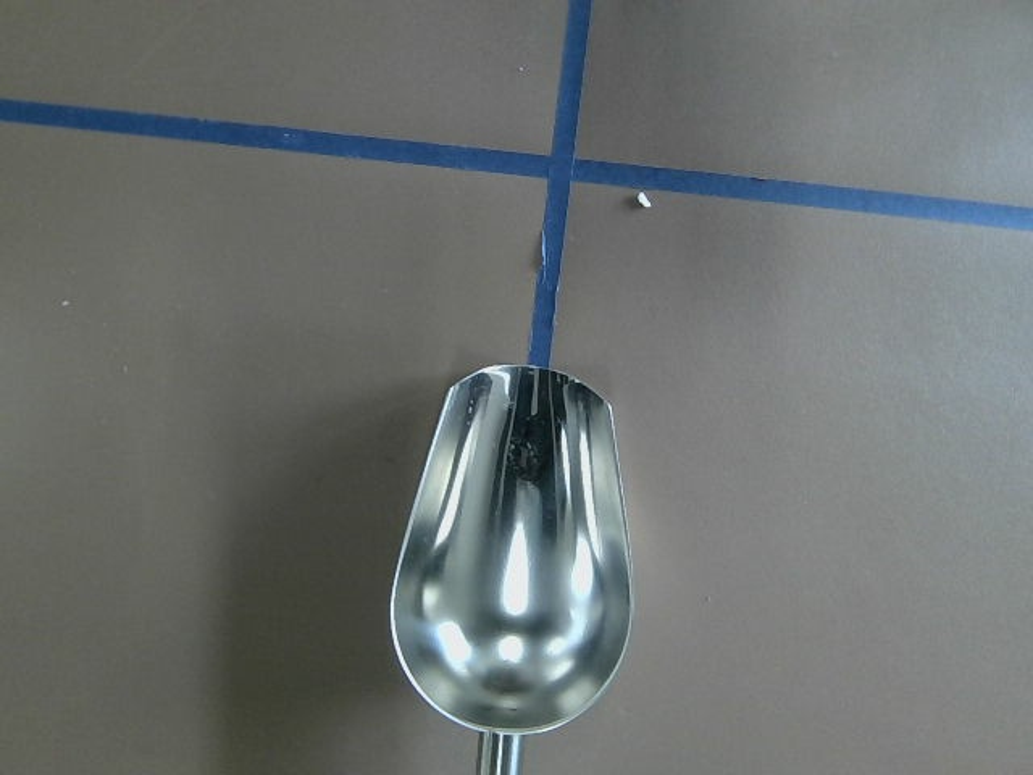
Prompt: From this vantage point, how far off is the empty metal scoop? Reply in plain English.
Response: It's 31.0 centimetres away.

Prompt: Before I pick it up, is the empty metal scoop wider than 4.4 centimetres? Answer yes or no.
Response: yes

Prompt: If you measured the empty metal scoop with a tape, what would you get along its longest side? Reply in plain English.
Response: It's about 15.1 centimetres long.

